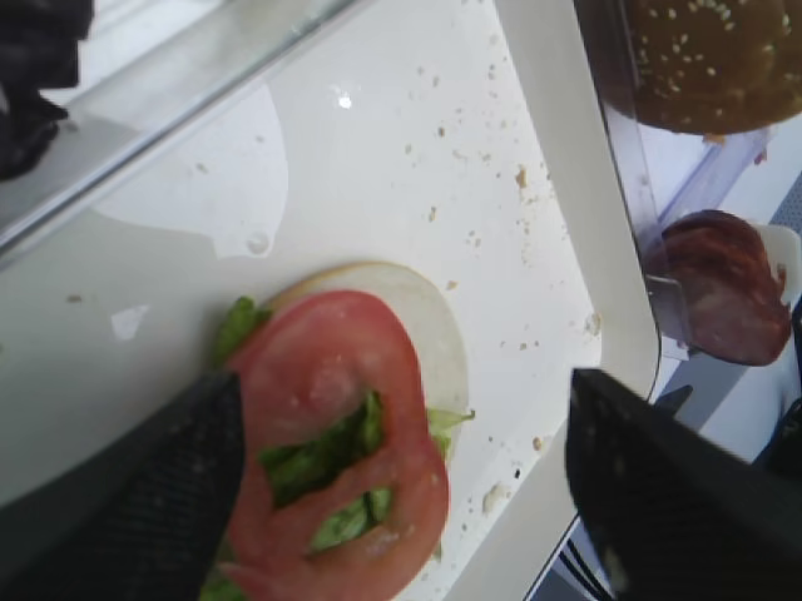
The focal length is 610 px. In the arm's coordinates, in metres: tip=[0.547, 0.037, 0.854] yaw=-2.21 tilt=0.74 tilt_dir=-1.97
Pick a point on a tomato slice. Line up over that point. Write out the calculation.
Tomato slice: at (338, 344)
Spot straight below the gripper: (304, 363)
Error right in the image ≈ 0.011 m
Error up in the image ≈ 0.002 m
Image right, in the arm's axes = (cos(yaw), sin(yaw)) = (cos(-2.21), sin(-2.21)) = (-0.597, -0.803)
Image up, in the arm's axes = (-sin(yaw), cos(yaw)) = (0.803, -0.597)
Move = error right × image right + error up × image up = 0.011 × (-0.597, -0.803) + 0.002 × (0.803, -0.597) = (-0.005, -0.010) m
New position = tip + move = (0.547, 0.037) + (-0.005, -0.010) = (0.542, 0.027) m
Distance to move = √((-0.005)² + (-0.010)²) = 0.011 m
Lined up before the move (within 0.02 m)? 0.011 < 0.02, so yes
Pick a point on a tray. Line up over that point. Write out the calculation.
Tray: at (391, 147)
Spot straight below the gripper: (304, 363)
Error right in the image ≈ 0.050 m
Error up in the image ≈ 0.050 m
Image right, in the arm's axes = (cos(yaw), sin(yaw)) = (cos(-2.21), sin(-2.21)) = (-0.597, -0.803)
Image up, in the arm's axes = (-sin(yaw), cos(yaw)) = (0.803, -0.597)
Move = error right × image right + error up × image up = 0.050 × (-0.597, -0.803) + 0.050 × (0.803, -0.597) = (0.010, -0.070) m
New position = tip + move = (0.547, 0.037) + (0.010, -0.070) = (0.557, -0.033) m
Distance to move = √(0.010² + (-0.070)²) = 0.071 m
Lined up before the move (within 0.02 m)? 0.071 ≥ 0.02, so no
